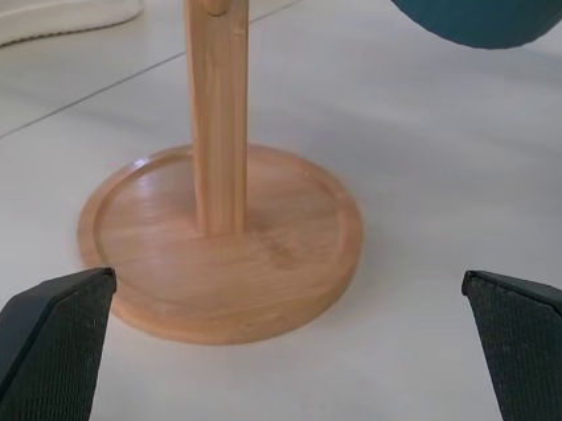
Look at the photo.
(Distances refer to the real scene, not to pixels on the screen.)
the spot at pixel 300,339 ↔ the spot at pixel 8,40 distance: 12.9 inches
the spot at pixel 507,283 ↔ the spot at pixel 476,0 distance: 4.3 inches
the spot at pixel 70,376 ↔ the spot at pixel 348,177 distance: 8.7 inches
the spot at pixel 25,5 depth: 14.8 inches
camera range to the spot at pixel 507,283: 3.5 inches
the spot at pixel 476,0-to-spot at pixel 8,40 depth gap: 8.4 inches
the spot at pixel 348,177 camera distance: 11.1 inches
